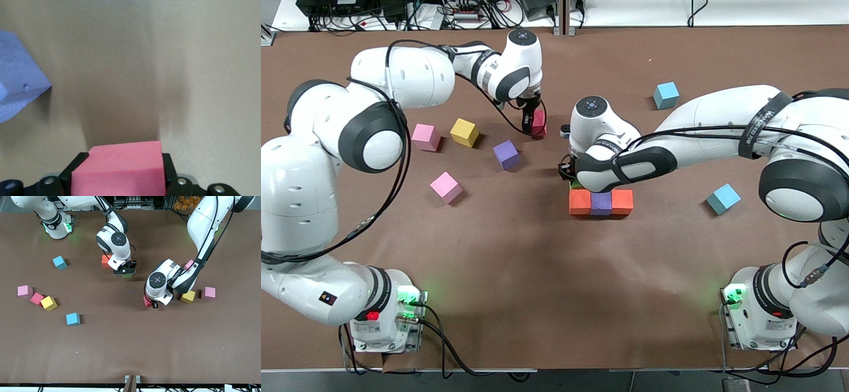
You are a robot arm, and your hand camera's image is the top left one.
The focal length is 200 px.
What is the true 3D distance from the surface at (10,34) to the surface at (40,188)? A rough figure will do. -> approx. 0.14 metres
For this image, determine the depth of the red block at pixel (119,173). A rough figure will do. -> approx. 0.12 metres
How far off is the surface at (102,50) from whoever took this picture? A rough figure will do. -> approx. 0.18 metres
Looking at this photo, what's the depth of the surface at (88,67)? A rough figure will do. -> approx. 0.18 metres
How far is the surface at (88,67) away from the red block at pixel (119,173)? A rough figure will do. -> approx. 0.10 metres
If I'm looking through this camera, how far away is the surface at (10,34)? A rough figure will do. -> approx. 0.18 metres
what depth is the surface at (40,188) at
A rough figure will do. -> approx. 0.11 metres
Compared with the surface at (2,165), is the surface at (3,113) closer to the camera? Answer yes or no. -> yes
